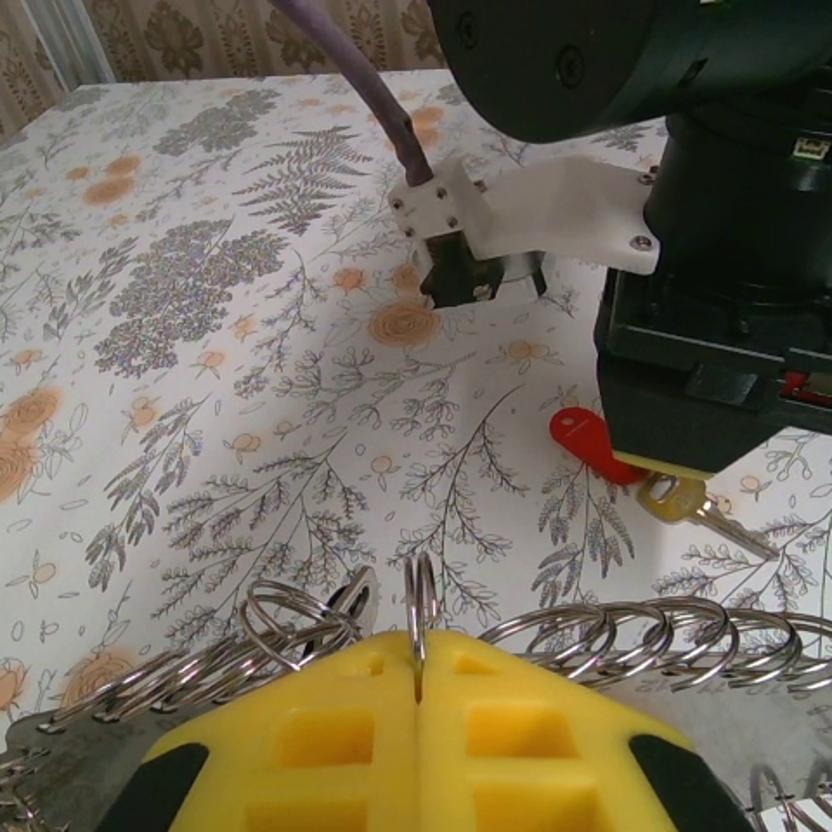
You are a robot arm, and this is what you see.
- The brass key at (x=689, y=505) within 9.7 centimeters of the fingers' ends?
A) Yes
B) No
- B) No
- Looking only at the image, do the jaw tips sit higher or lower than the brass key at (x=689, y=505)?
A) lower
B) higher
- A) lower
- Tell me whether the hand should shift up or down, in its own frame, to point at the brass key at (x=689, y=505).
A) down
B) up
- A) down
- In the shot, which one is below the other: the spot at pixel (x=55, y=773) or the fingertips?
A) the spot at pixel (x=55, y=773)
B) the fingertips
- A) the spot at pixel (x=55, y=773)
